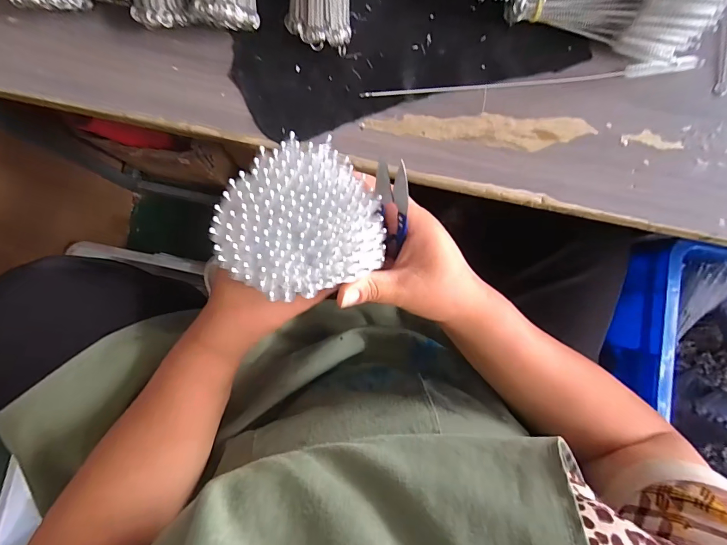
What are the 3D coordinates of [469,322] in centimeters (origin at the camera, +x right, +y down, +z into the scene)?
(7.7, 3.7, 27.3)

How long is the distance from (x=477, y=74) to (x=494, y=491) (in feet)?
0.999

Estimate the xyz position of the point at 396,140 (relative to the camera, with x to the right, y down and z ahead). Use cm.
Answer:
(2.7, -11.1, 30.7)

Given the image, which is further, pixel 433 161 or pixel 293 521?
pixel 433 161

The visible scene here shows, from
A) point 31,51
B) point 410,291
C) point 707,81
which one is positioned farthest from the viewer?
point 707,81

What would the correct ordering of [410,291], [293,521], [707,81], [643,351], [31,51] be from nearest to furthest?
[293,521], [410,291], [31,51], [707,81], [643,351]

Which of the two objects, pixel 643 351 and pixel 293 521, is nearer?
pixel 293 521

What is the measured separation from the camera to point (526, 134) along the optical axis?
315 millimetres

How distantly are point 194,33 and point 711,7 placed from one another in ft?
1.279

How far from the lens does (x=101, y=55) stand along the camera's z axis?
11.57 inches

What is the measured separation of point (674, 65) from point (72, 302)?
552 millimetres

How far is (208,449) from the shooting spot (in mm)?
305

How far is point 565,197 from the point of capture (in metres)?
0.315

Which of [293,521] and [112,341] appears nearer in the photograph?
[293,521]

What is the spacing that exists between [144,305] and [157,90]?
191 mm

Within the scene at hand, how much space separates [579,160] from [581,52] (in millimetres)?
94

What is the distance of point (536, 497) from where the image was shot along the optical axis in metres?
0.167

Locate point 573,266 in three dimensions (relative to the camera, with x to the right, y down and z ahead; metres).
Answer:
(0.241, -0.007, 0.432)

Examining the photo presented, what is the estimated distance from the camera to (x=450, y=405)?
12.14 inches

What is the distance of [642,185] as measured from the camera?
0.315 meters

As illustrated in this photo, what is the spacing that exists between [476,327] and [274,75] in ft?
0.852

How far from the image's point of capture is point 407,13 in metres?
0.309

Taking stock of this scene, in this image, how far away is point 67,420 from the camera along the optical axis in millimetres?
289
